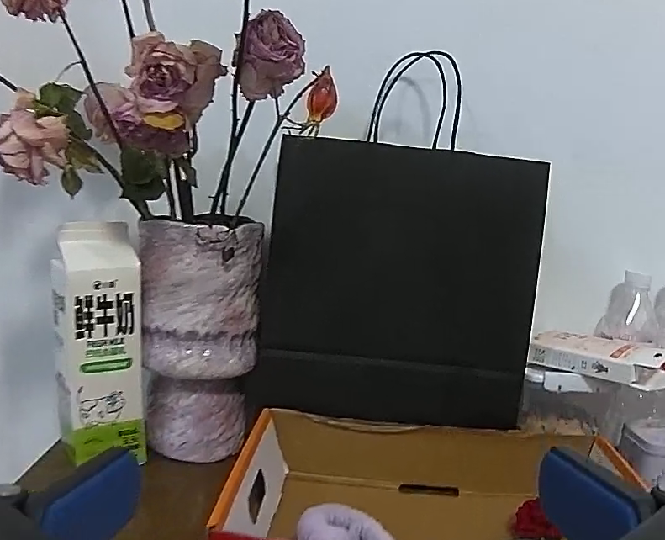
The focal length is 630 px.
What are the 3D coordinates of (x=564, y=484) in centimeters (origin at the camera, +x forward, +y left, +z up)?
(12.4, -5.0, -4.6)

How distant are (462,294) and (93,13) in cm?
53.0

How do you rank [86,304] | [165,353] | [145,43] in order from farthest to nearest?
1. [165,353]
2. [86,304]
3. [145,43]

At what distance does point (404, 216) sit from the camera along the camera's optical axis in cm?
57.8

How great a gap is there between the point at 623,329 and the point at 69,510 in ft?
2.267

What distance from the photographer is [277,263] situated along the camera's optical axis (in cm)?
58.8

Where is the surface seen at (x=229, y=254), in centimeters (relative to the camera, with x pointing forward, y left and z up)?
(57.6, 9.5, 1.5)

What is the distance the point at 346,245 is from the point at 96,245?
0.235 m

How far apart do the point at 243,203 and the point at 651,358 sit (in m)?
0.451

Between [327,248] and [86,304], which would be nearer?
[86,304]

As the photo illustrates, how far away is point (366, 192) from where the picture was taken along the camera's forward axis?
1.898 ft

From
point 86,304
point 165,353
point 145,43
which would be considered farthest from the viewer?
point 165,353

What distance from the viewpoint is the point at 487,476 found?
583mm

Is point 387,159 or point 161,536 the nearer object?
point 161,536

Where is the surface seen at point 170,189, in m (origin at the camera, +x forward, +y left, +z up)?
(0.568, 0.150, 0.075)

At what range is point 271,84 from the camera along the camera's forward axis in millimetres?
500

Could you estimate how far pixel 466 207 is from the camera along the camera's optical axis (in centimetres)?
57.1

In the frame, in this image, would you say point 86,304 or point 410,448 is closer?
point 86,304

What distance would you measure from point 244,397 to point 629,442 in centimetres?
42.0

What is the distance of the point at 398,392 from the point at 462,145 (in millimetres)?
282

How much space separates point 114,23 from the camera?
0.669 meters

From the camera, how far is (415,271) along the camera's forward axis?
58.2 cm

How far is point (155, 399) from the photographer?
2.014ft
